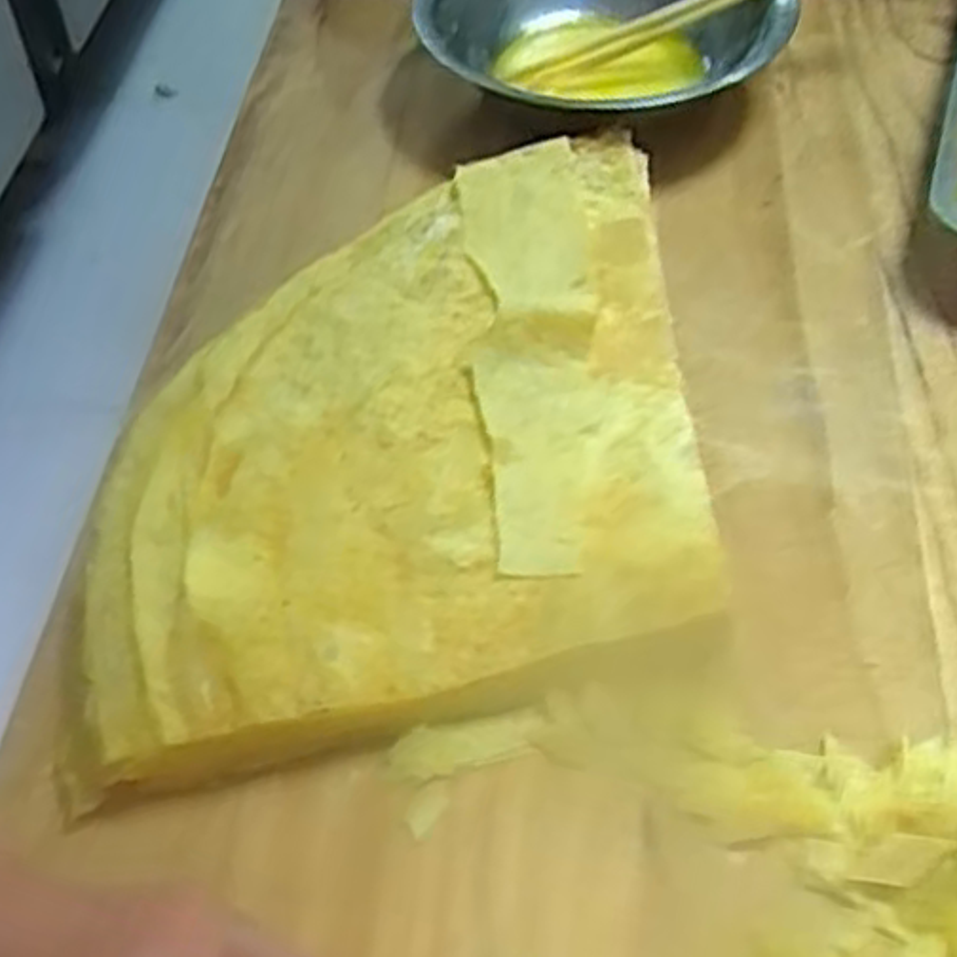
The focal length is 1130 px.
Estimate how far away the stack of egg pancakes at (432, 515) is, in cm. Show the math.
Endpoints: (72, 630), (702, 459)
Real size ≈ 26.6 cm
Size in pixels = sqrt((702 - 72)^2 + (630 - 459)^2) = 653 px
Distance = focal length * real size / size in pixels = 1130 * 26.6 / 653 = 46.0 cm
